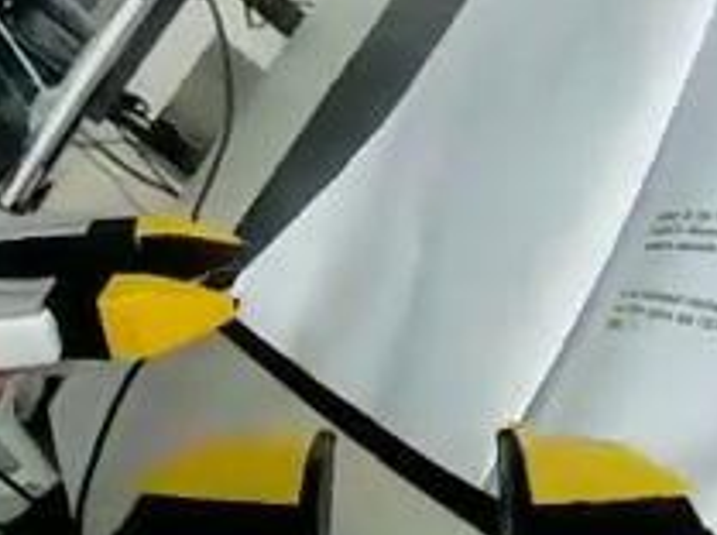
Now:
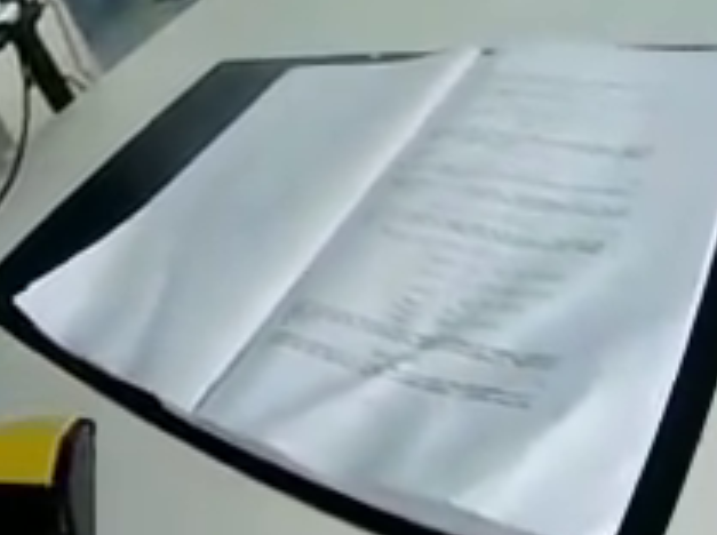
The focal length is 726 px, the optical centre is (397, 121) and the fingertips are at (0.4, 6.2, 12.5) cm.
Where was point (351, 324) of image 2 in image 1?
out of view
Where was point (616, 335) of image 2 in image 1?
out of view
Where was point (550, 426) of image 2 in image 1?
out of view
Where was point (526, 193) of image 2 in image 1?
out of view
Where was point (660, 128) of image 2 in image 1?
out of view
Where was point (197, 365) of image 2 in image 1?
[490, 387]
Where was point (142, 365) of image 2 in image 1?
[397, 388]
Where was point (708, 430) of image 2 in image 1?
out of view
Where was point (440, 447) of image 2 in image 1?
out of view
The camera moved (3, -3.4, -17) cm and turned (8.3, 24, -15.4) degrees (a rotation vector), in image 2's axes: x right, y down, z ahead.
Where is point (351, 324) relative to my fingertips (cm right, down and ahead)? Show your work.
In image 1: out of view, so can't triangulate
Depth by eye ≈ 30.6 cm
Right of the camera ≈ -2.0 cm
Down from the camera ≈ 8.8 cm
Offset = (right, down, depth) − fingertips = (-2.0, 8.8, 30.6) − (0.4, 6.2, 12.5) = (-2.4, 2.6, 18.1) cm
Would the fingertips close on that exact spot? no
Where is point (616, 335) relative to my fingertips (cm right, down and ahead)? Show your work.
In image 1: out of view, so can't triangulate
Depth by eye ≈ 25.0 cm
Right of the camera ≈ 8.0 cm
Down from the camera ≈ 7.8 cm
Offset = (right, down, depth) − fingertips = (8.0, 7.8, 25.0) − (0.4, 6.2, 12.5) = (7.6, 1.6, 12.5) cm
Would the fingertips close on that exact spot? no
